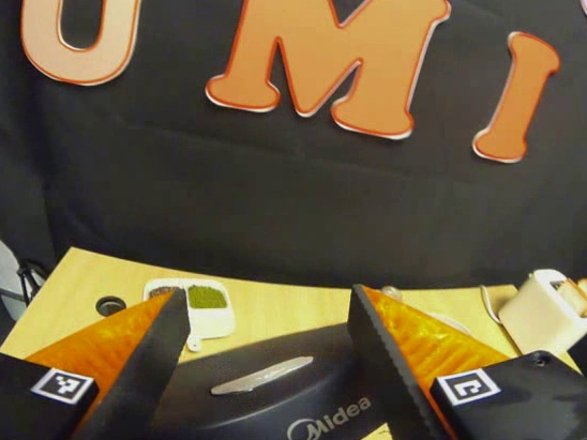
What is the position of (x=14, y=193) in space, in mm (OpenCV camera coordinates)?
(-728, -41, 683)

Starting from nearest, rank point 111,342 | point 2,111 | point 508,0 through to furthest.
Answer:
point 111,342
point 508,0
point 2,111

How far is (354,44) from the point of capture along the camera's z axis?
18.63 inches

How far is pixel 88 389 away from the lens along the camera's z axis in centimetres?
6.8

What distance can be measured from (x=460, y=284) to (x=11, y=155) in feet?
4.12

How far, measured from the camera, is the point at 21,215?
28.60 inches

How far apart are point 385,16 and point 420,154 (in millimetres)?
299

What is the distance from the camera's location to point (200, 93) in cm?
51.1

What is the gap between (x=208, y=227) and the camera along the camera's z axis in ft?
2.26

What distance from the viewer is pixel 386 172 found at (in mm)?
638

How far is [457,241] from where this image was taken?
777 millimetres

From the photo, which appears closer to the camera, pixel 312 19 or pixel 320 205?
pixel 312 19

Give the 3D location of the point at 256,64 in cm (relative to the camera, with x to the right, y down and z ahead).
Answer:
(-5.5, -27.4, 48.3)

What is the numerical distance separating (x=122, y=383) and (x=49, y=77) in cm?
67.3

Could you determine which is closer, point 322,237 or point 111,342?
point 111,342

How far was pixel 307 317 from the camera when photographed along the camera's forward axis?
665mm

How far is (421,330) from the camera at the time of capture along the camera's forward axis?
0.12m

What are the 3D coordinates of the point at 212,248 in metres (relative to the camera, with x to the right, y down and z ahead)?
(-0.173, 0.075, 0.727)

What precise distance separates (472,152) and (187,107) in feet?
1.85

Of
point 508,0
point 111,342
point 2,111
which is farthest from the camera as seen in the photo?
point 2,111

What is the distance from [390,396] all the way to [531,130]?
764 millimetres

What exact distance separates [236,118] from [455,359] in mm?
532

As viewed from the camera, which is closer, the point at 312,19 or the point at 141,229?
the point at 312,19
